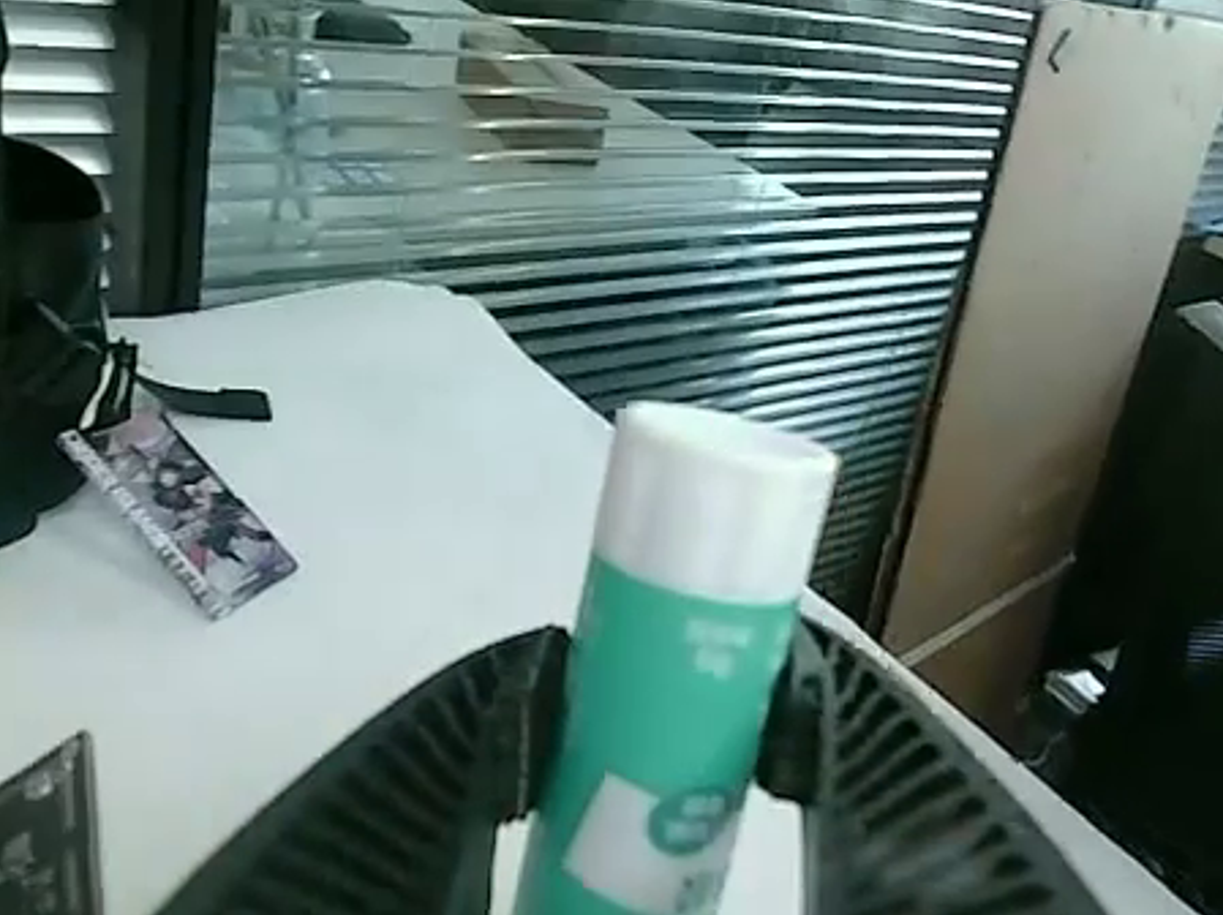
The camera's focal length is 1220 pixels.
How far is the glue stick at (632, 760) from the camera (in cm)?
12.2
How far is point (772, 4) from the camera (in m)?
0.94
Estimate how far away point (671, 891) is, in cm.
12.6
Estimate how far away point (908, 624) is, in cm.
137.7
